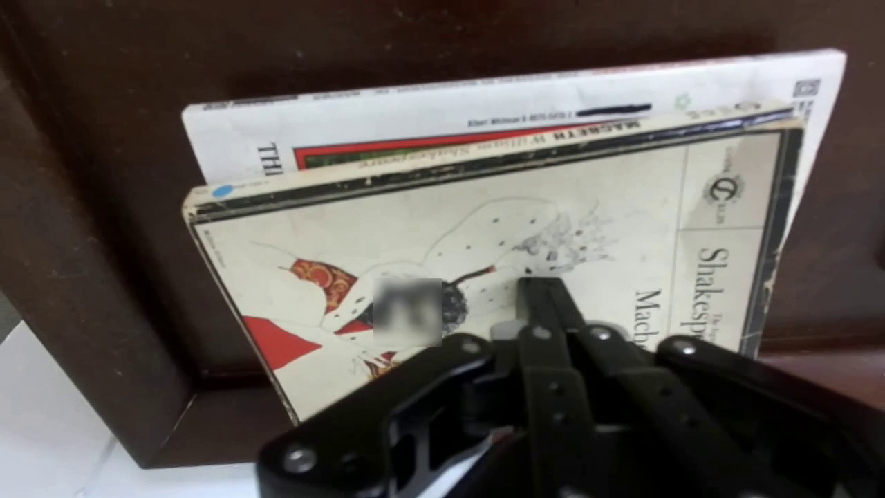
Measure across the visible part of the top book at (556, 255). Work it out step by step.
Actual size ≈ 17.7 cm
Edge pixels: (229, 303), (792, 221)
Apparent size = sqrt((792 - 229)^2 + (303 - 221)^2) = 569 px
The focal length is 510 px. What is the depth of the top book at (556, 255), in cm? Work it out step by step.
Depth = focal length * actual size / apparent size = 510 * 17.7 / 569 = 15.9 cm
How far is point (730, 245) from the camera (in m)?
0.158
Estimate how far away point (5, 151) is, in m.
0.161
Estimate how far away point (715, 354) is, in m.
0.117
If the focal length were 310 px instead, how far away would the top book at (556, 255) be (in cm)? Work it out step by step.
Depth = focal length * actual size / apparent size = 310 * 17.7 / 569 = 9.6 cm
